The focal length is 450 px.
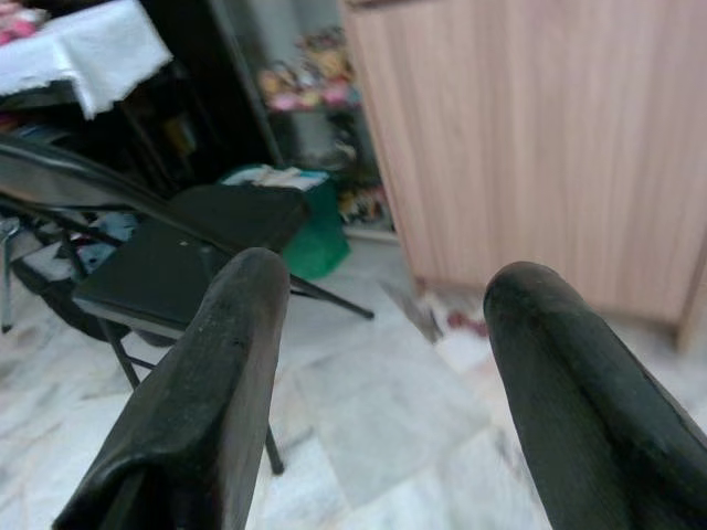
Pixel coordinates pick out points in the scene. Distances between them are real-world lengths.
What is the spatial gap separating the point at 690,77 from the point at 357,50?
48.7cm

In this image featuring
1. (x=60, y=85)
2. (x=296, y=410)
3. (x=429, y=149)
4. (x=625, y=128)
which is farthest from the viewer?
(x=60, y=85)

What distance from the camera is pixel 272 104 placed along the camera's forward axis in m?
1.280

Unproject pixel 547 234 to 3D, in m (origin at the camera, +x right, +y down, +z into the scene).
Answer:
(0.355, -0.053, 0.835)

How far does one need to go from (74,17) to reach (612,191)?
1.269 metres

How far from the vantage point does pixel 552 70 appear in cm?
64.1

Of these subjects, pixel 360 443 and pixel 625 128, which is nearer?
pixel 625 128

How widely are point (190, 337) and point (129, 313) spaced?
0.806 metres

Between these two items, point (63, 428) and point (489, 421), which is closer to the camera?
point (489, 421)

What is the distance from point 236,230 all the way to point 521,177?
0.527 meters

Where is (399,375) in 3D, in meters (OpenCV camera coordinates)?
(0.094, 0.250, 0.993)

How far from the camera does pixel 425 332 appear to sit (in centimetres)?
106.6

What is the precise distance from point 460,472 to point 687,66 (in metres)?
0.709

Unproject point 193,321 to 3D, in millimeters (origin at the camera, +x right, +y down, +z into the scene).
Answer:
(-26, 9, 72)

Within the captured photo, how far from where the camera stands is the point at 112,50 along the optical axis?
3.746ft

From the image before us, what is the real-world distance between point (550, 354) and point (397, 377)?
95.0 cm

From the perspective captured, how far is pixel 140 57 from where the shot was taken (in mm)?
1201

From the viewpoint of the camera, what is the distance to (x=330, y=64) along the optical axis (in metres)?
1.218

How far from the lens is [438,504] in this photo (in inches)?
30.64

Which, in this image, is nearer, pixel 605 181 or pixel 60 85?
pixel 605 181

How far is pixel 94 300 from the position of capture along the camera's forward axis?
83.0 cm

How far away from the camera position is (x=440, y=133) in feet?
2.630

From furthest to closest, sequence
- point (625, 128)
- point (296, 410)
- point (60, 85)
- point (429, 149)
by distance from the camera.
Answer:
point (60, 85)
point (296, 410)
point (429, 149)
point (625, 128)
